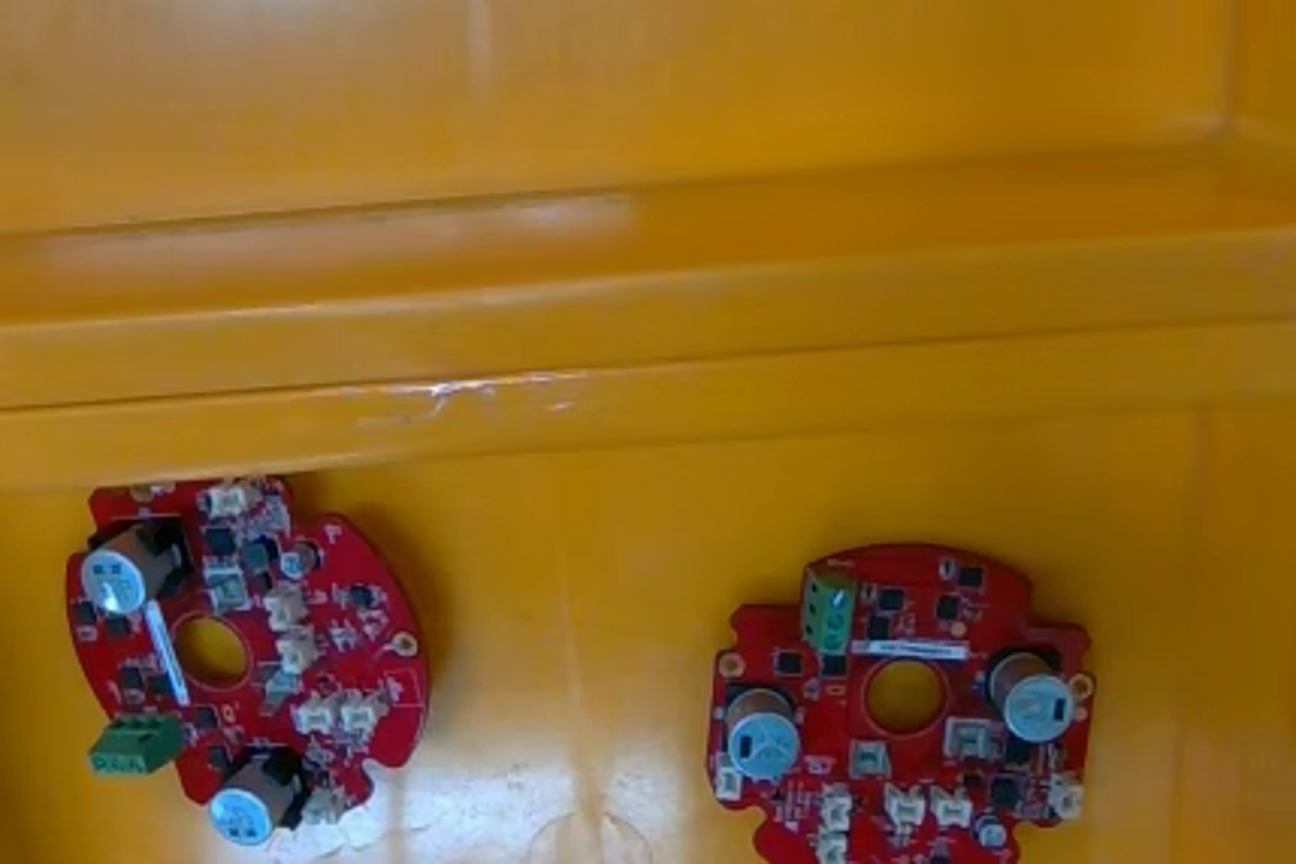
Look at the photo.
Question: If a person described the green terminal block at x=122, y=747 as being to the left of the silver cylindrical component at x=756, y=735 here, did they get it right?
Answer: yes

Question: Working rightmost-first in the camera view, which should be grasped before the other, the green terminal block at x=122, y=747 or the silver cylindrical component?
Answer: the silver cylindrical component

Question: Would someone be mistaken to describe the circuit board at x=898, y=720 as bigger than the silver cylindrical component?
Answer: no

